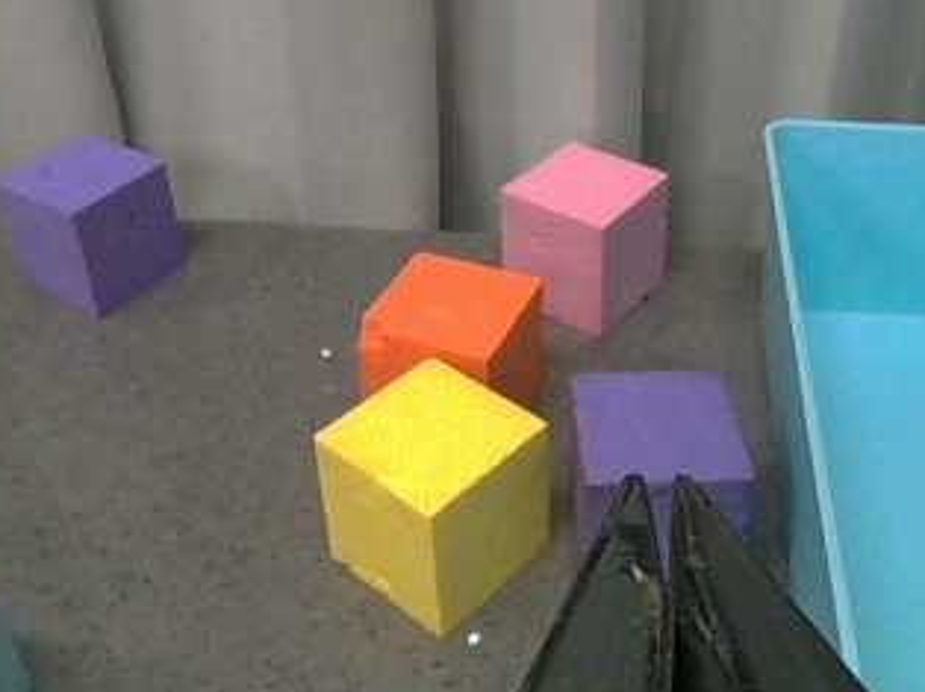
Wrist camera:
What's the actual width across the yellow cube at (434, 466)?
0.089 meters
